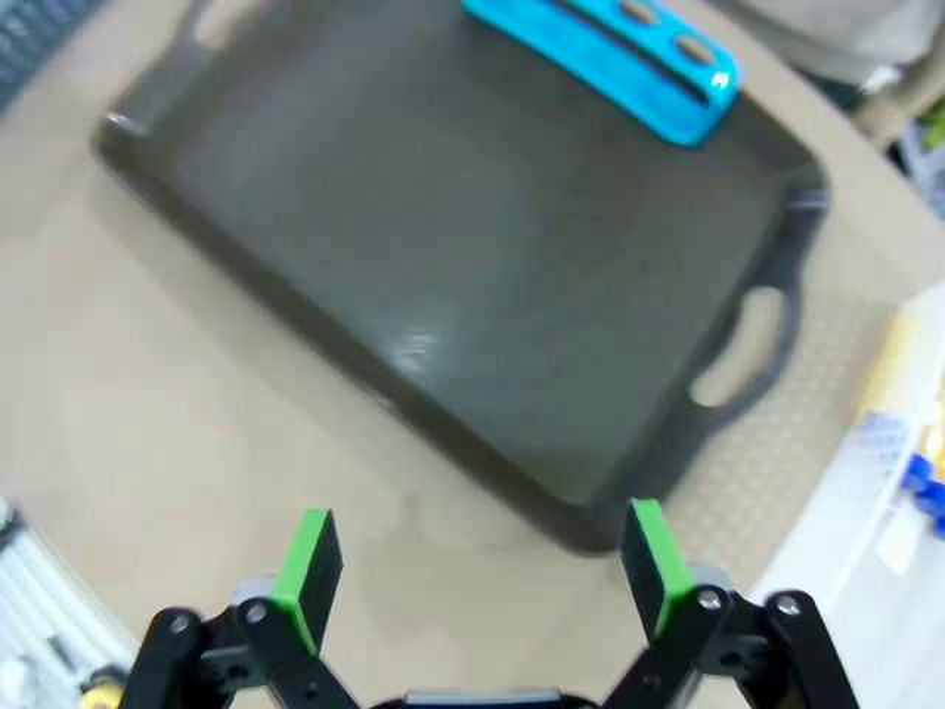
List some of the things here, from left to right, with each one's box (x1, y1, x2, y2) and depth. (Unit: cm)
1. dark gray tray: [96, 0, 825, 549], 27.8 cm
2. blue plastic part: [464, 0, 741, 146], 26.6 cm
3. blue plastic part: [902, 453, 935, 493], 24.8 cm

